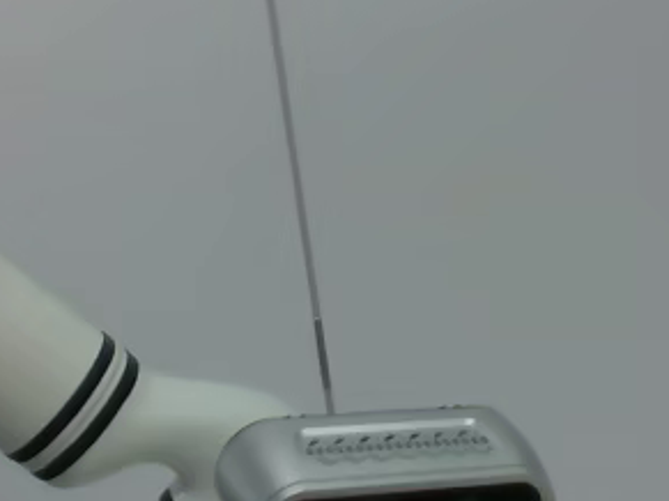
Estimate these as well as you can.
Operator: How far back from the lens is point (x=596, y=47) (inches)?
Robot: 35.3 in
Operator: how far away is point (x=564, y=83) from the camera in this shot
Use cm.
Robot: 89.6 cm
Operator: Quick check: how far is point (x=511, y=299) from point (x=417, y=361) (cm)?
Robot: 7.3 cm
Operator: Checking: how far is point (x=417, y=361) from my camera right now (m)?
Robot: 0.897 m
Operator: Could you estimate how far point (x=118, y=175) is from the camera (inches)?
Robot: 34.3 in
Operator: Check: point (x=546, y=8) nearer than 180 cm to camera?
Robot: yep
